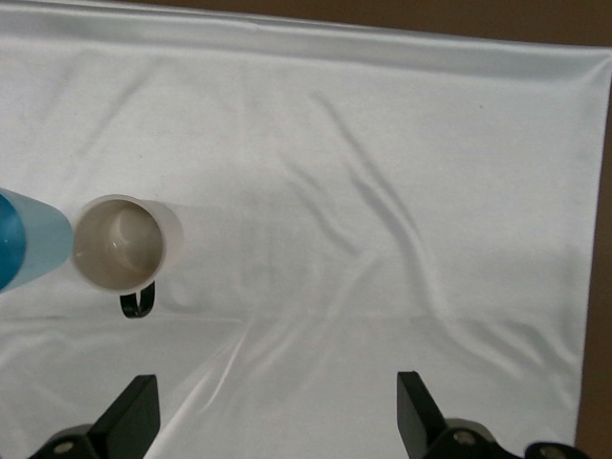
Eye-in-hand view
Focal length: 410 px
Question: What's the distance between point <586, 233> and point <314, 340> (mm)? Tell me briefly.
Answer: 352 millimetres

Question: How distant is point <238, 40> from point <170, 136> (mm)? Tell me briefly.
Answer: Estimated: 134 millimetres.

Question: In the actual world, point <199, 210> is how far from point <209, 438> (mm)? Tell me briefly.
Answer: Estimated: 273 millimetres.

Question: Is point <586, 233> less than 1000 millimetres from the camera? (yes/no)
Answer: yes

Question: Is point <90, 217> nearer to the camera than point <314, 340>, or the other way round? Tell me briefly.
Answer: Pretty sure it's point <90, 217>.

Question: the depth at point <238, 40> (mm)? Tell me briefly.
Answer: 457 millimetres or so.

